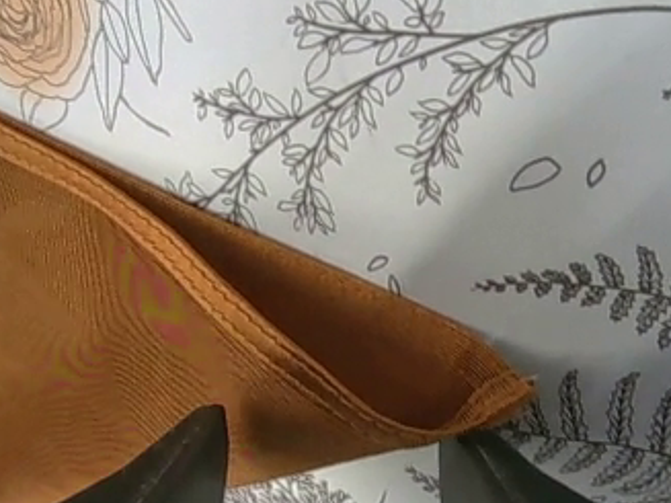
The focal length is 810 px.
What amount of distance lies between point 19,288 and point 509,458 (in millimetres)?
134

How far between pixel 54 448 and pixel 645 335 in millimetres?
155

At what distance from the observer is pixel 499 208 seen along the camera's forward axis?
0.425ft

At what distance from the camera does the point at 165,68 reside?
0.502ft

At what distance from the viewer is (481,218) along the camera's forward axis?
0.132 meters

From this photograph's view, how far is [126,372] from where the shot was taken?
0.607ft

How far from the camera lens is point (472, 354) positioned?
13.9 cm

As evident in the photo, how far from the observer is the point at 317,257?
15.2 centimetres

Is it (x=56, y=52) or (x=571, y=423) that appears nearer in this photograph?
(x=571, y=423)

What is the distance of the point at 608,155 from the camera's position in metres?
0.118

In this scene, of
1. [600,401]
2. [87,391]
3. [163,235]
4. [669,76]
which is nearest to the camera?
[669,76]

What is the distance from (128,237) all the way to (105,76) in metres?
0.032

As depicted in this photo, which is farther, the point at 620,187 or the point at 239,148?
the point at 239,148

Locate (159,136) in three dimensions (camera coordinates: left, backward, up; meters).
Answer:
(0.034, -0.160, 0.022)

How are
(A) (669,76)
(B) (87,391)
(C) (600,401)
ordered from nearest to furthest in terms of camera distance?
(A) (669,76) → (C) (600,401) → (B) (87,391)

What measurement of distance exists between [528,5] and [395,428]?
0.073 m

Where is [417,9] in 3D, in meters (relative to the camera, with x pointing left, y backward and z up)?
(-0.012, -0.124, 0.036)

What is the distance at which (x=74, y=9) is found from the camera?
15.8cm

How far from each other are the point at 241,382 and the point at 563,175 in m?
0.077

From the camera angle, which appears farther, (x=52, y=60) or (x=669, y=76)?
(x=52, y=60)

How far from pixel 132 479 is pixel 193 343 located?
6.6 cm

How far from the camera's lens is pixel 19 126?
180mm

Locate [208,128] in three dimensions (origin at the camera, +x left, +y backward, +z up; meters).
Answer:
(0.024, -0.153, 0.023)
